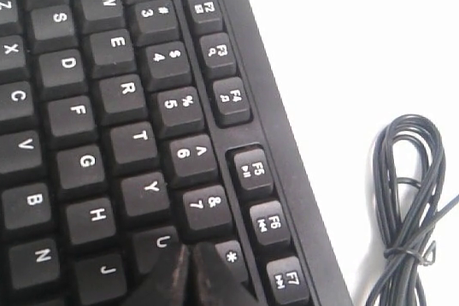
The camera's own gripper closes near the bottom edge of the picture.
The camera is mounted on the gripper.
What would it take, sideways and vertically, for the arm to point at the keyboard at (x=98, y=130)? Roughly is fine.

Left by 3 cm, up by 4 cm.

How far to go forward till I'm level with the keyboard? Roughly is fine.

Roughly 5 cm.

